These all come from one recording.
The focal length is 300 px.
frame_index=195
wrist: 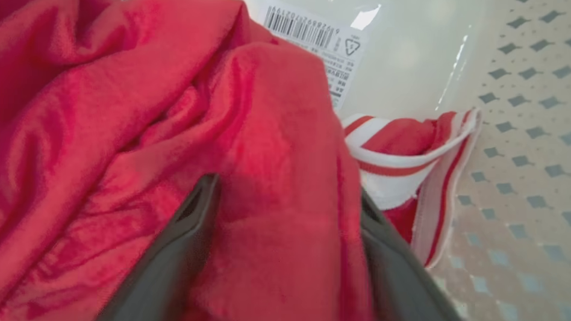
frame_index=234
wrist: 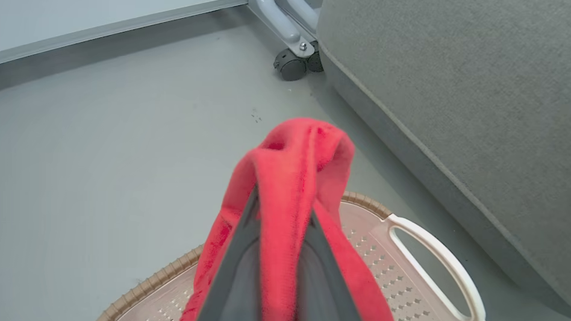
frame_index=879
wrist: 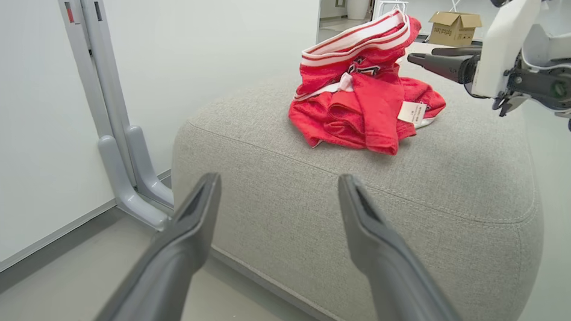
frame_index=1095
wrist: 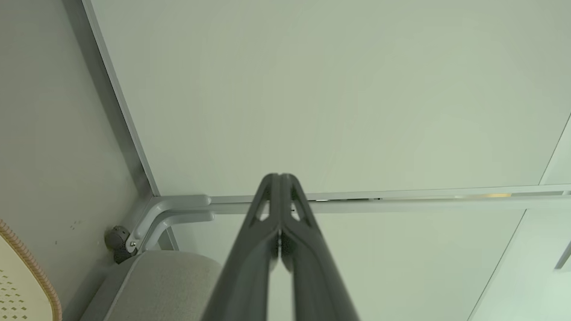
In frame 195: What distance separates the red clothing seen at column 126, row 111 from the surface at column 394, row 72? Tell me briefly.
Straight line: 0.143 m.

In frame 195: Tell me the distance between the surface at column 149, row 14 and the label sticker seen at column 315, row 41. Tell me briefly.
Close to 0.094 m.

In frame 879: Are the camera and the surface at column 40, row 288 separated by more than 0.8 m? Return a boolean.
False

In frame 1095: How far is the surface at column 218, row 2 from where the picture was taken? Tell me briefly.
0.621 m, roughly.

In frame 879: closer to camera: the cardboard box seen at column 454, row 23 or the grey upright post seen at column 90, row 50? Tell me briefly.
The grey upright post is closest.

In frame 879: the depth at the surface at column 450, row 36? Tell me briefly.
Estimated at 2.886 m.

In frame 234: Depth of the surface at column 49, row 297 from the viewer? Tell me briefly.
0.333 m, roughly.

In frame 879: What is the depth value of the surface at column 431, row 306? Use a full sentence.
The camera is 0.062 m from the surface at column 431, row 306.

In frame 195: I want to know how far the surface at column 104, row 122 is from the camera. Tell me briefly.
That's 0.097 m.

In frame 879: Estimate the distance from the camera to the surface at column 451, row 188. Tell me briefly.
About 0.335 m.

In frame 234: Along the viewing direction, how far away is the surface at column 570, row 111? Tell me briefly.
About 0.247 m from the camera.

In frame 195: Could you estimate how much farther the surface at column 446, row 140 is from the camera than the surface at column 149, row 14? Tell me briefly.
Depth difference is 0.044 m.

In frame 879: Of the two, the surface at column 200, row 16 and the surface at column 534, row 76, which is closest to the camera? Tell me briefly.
Should be the surface at column 534, row 76.

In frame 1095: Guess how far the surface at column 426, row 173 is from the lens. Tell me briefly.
About 0.853 m.

